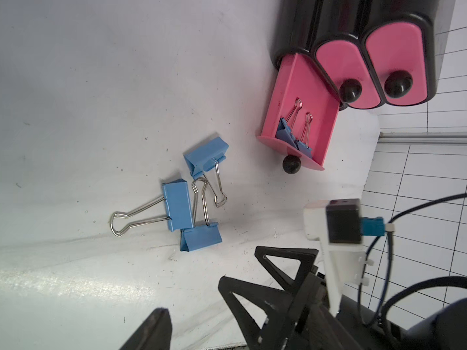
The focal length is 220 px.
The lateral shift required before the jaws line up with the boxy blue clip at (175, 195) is 6.0 centimetres left.
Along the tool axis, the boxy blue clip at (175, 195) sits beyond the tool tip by 14.7 centimetres.
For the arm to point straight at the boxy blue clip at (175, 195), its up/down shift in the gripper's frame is 2.4 centimetres down.
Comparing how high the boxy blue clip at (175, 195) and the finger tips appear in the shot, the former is higher.
